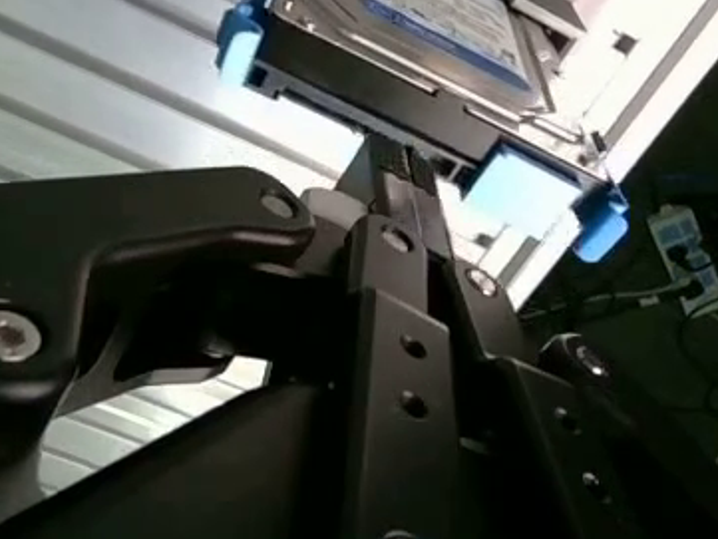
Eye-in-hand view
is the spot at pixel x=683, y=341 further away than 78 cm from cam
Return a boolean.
true

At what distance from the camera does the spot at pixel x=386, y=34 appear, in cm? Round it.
21 cm

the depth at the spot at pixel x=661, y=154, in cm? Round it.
128 cm

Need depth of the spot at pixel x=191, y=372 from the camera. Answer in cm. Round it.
11 cm

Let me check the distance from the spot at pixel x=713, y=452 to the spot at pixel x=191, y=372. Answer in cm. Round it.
175 cm

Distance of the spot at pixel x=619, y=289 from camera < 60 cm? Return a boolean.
false

